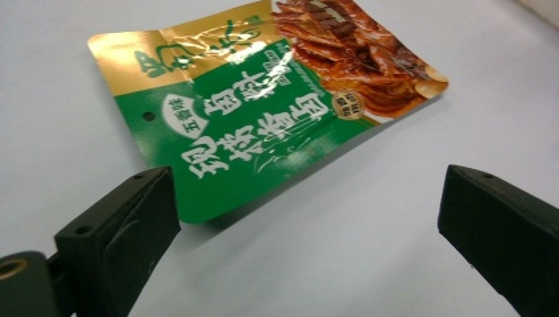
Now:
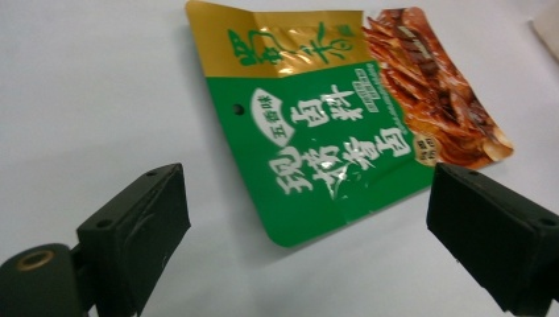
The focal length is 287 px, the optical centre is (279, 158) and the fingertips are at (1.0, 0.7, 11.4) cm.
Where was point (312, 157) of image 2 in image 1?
[228, 140]
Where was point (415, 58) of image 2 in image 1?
[327, 25]
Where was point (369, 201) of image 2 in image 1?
[292, 167]
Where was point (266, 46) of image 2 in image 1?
[176, 56]
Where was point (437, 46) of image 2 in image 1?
[354, 9]
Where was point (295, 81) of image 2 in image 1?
[206, 78]
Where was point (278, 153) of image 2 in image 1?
[191, 145]
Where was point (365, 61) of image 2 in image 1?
[274, 41]
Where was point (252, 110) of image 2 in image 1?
[163, 114]
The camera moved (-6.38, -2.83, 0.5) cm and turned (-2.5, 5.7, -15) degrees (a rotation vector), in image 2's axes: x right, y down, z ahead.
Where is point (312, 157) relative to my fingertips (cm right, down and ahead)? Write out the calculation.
Match in image 1: (228, 140)
Lens distortion: small
With the camera's turn undone = (228, 140) rotated by (2.5, -5.7, 15) degrees = (206, 110)
Parallax in x = 206 − 312 = -106 px
Pixels from centre = 206 − 279 = -73 px
Depth = (focal length × move right − pixels from centre × move ahead) / parallax = (287 × (-6.38) − (-73) × 0.5) / (-106) = (-1831.06 − (-36.5)) / (-106) = -1794.56 / (-106) = 16.9 cm
Right of the camera = (x − centre x) × depth / focal length = (312 − 279) × 16.9 / 287 = 1.9 cm
Down from the camera = (y − centre y) × depth / focal length = (157 − 158) × 16.9 / 287 = -0.1 cm
From the fingertips = (right, down, depth) − fingertips = (1.9, -0.1, 16.9) − (1.0, 0.7, 11.4) = (0.9, -0.8, 5.5) cm
Between the fingers? no
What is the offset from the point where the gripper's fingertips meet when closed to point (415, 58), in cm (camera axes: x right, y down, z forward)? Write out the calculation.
Match in image 1: (327, 25)
Lens distortion: small
With the camera's turn undone = (327, 25) rotated by (2.5, -5.7, 15) degrees = (333, 26)
Parallax in x = 333 − 415 = -82 px
Pixels from centre = 333 − 279 = 54 px
Depth = (focal length × move right − pixels from centre × move ahead) / parallax = (287 × (-6.38) − 54 × 0.5) / (-82) = (-1831.06 − 27) / (-82) = -1858.06 / (-82) = 22.7 cm
Right of the camera ≈ 10.9 cm
Down from the camera ≈ -8.0 cm
From the fingertips = (right, down, depth) − fingertips = (10.9, -8.0, 22.7) − (1.0, 0.7, 11.4) = (9.9, -8.7, 11.3) cm
Between the fingers? no
